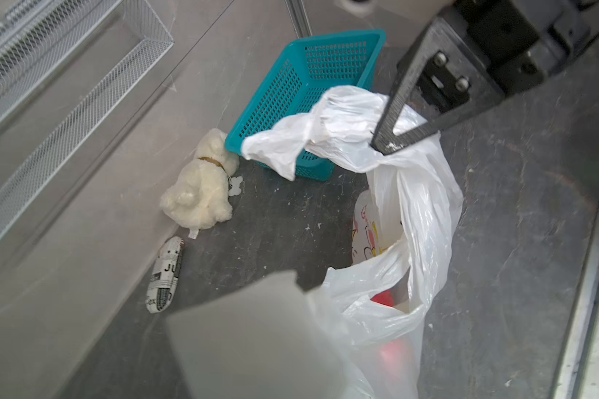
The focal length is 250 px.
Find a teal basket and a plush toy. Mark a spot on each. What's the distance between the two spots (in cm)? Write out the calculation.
Teal basket: at (319, 62), depth ≈ 64.4 cm
Plush toy: at (186, 204), depth ≈ 50.7 cm
Difference across the image ≈ 45.6 cm
Depth difference = 64.4 - 50.7 = 13.7 cm
Straight-line distance = √(difference across the image² + depth difference²) = √(45.6² + 13.7²) = 47.6 cm
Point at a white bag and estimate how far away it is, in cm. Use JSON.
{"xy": [417, 195], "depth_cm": 17.8}
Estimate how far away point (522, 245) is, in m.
0.350
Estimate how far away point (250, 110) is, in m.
0.597
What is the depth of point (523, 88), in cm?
14.5
